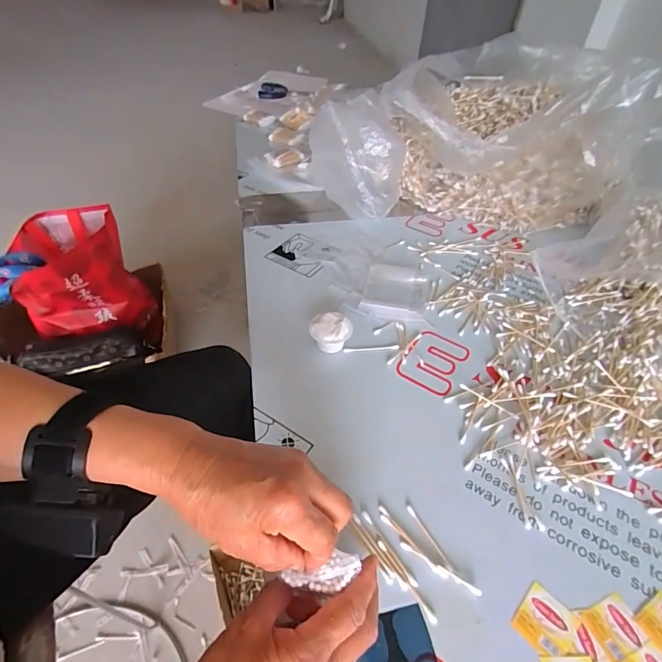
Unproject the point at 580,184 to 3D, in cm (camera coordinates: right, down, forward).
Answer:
(41.9, -24.7, 67.6)

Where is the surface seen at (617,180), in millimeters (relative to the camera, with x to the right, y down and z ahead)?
(509, -267, 714)

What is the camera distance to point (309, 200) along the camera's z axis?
2.631ft

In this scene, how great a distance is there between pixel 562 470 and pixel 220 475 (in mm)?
345

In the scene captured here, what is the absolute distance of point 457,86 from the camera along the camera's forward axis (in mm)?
797

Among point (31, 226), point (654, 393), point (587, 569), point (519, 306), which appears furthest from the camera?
point (31, 226)

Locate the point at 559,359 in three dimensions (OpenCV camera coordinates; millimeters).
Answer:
(286, 35, 502)

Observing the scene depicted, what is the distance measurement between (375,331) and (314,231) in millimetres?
262

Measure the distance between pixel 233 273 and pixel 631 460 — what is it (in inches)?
42.94

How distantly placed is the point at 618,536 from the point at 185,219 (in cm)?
141.0

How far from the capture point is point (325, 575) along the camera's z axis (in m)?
0.272

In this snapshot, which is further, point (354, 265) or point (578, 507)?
point (354, 265)

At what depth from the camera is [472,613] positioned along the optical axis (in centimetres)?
32.3

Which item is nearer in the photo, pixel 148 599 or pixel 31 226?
pixel 148 599

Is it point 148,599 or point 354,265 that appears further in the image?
point 148,599

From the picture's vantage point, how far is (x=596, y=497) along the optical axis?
0.390 m

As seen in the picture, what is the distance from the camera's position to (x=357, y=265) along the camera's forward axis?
630mm

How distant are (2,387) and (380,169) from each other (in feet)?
1.870

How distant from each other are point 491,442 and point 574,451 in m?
0.084

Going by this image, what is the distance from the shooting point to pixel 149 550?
29.70 inches

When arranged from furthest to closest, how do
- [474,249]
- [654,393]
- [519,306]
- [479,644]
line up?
[474,249]
[519,306]
[654,393]
[479,644]

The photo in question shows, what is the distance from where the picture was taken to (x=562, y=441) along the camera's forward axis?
42.6cm

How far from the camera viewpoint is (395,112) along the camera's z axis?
2.384ft
